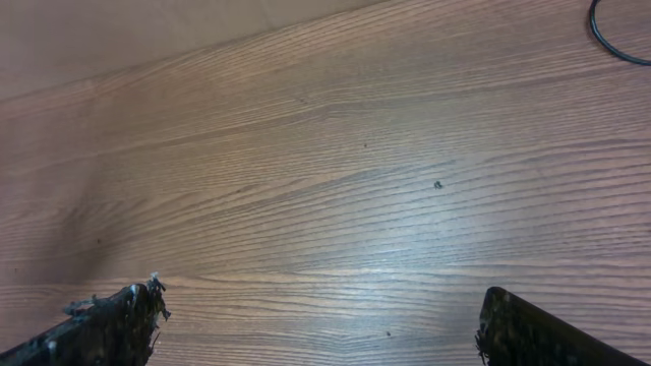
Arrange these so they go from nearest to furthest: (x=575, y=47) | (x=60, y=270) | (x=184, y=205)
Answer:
1. (x=575, y=47)
2. (x=184, y=205)
3. (x=60, y=270)

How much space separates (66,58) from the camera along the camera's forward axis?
0.578 metres

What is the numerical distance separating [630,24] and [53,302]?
0.863 metres

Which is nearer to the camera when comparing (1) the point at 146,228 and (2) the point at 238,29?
(1) the point at 146,228

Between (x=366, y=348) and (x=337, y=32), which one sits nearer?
(x=366, y=348)

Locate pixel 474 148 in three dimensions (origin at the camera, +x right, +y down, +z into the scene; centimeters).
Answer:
(17.9, -3.8, 38.7)

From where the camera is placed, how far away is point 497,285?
0.343m

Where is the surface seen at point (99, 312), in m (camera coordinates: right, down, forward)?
(-0.048, 0.028, 0.071)

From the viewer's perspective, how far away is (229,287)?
43.1 centimetres

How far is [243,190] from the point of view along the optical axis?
1.518ft

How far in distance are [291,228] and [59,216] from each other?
426 millimetres

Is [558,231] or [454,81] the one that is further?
[454,81]

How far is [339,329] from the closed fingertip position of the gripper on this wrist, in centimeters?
31.3

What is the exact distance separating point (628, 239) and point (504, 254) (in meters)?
0.113

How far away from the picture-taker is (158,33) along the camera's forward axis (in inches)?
20.80

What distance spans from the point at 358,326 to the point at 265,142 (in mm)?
271

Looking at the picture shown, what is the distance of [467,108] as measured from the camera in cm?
40.3

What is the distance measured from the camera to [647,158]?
0.335m

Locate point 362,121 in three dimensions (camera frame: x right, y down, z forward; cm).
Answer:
(5.3, -7.9, 43.9)

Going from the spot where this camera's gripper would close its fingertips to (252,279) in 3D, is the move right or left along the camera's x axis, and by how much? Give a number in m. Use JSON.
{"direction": "left", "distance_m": 0.090}

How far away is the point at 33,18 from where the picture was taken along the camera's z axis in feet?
1.633

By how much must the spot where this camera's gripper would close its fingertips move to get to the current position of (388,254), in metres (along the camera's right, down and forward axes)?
(0.076, 0.050, 0.289)

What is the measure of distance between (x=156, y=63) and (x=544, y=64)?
0.600 meters

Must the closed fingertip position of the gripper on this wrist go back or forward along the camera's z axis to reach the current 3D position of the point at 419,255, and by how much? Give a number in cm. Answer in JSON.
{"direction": "forward", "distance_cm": 27.8}

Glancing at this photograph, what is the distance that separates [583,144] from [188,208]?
502 mm

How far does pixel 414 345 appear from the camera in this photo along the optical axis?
351 millimetres

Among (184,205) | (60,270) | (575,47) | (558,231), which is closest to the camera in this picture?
(558,231)
